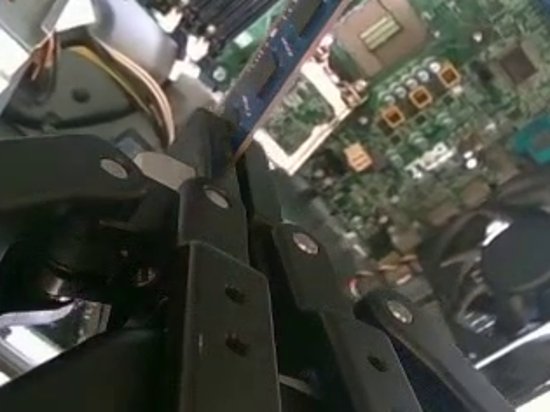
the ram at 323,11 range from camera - 0.144 m
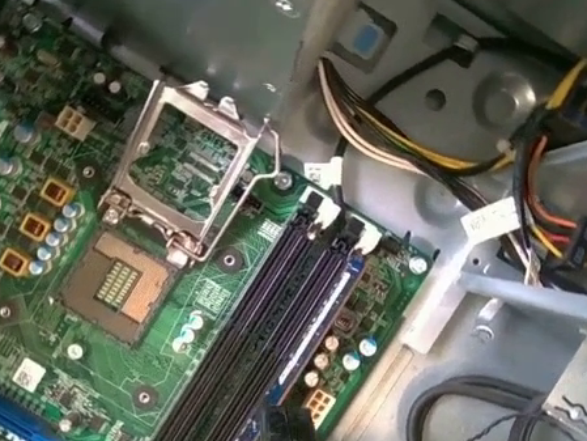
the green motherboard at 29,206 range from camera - 0.224 m
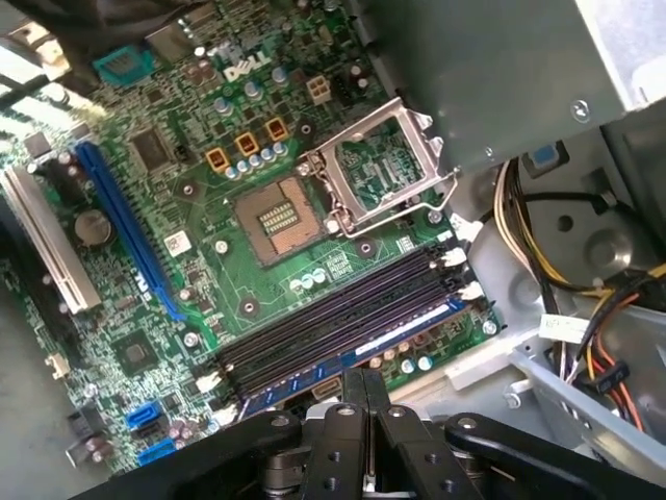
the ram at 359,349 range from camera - 0.215 m
